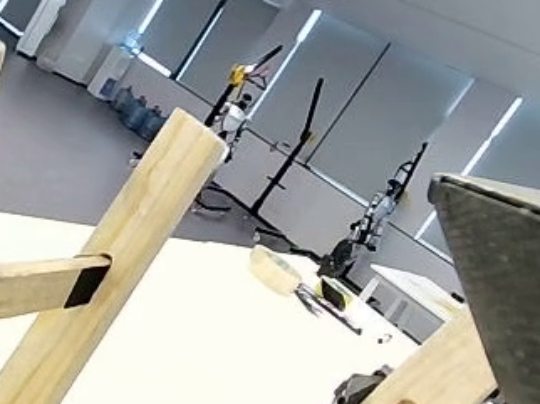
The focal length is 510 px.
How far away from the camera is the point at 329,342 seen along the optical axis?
100.8cm

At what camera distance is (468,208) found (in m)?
0.093

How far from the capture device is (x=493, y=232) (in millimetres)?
85

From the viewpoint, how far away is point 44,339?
0.882 feet

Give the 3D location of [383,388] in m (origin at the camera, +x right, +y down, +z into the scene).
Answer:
(0.059, 0.099, 0.295)

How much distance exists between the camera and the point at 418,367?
292mm

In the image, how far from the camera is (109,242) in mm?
263

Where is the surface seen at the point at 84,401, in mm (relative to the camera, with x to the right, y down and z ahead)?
(-149, 160, 404)

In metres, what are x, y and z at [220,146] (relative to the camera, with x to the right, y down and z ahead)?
(-0.026, -0.029, 0.262)

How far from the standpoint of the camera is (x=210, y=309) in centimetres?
74.7

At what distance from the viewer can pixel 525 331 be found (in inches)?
3.01

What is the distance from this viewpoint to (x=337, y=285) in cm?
136.7
